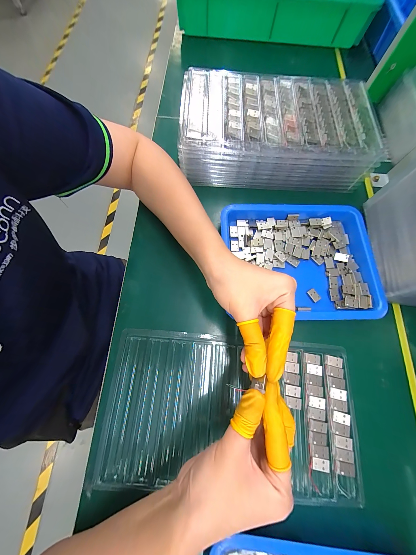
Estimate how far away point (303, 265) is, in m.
0.270
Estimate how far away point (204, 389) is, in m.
0.232
